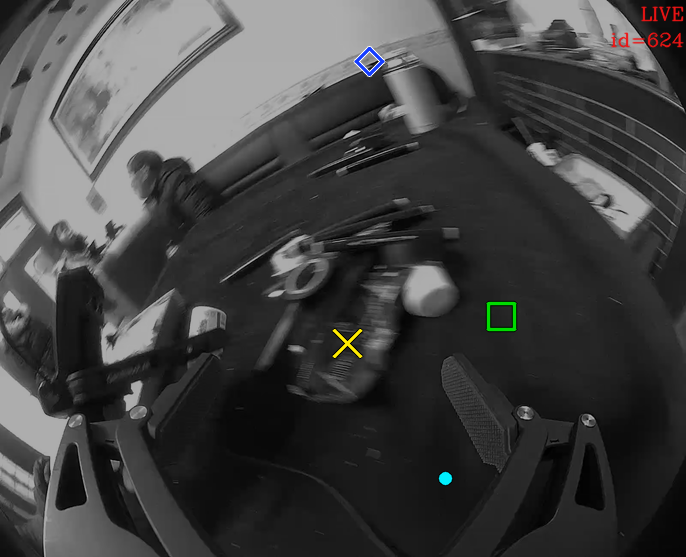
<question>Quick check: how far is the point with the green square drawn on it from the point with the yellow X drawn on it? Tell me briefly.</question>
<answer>~0.121 m</answer>
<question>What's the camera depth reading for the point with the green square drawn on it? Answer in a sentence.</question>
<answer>It's about 0.169 m away.</answer>
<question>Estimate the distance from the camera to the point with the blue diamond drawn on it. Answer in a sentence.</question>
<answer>It's about 1.153 m away.</answer>
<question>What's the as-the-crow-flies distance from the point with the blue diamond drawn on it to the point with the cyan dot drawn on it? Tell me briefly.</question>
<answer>Close to 1.774 m.</answer>
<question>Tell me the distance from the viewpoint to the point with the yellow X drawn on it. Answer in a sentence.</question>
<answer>I'd estimate 0.191 m.</answer>
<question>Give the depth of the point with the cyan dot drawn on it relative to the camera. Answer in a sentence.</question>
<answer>Its depth is about 0.118 m.</answer>
